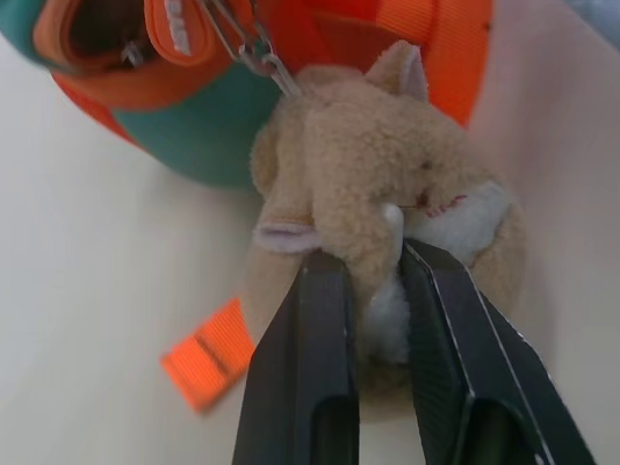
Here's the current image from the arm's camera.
Is the spot at [208, 396] more in the foreground than the spot at [253, 253]? Return a boolean. Answer: false
camera to the spot at [434, 184] distance pls
Tell me briefly. Answer: It's roughly 9.4 cm from the lens.
What's the depth of the spot at [505, 258] in this frame? Tell me briefly. Answer: 9.9 cm from the camera.
Tell me the distance from the viewpoint to the spot at [418, 181]. Tell me briefly. Answer: Roughly 9.3 cm.
The spot at [200, 322] is how far from the camera? Tell me briefly. Answer: 17.3 cm, roughly.
The spot at [321, 125] is how far from the camera? Tell me briefly. Answer: Maybe 9.3 cm.
